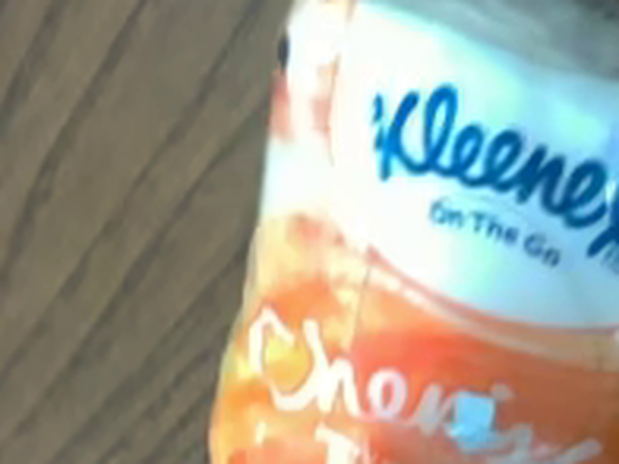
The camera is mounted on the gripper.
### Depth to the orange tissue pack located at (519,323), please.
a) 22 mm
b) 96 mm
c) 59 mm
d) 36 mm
b

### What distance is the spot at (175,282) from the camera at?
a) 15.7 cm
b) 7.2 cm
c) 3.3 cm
a

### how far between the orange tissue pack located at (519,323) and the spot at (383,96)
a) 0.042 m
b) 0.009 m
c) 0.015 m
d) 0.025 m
d

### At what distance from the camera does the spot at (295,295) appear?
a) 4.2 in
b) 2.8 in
a

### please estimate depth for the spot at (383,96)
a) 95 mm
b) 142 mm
a

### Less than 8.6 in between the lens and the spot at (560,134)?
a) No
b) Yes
b

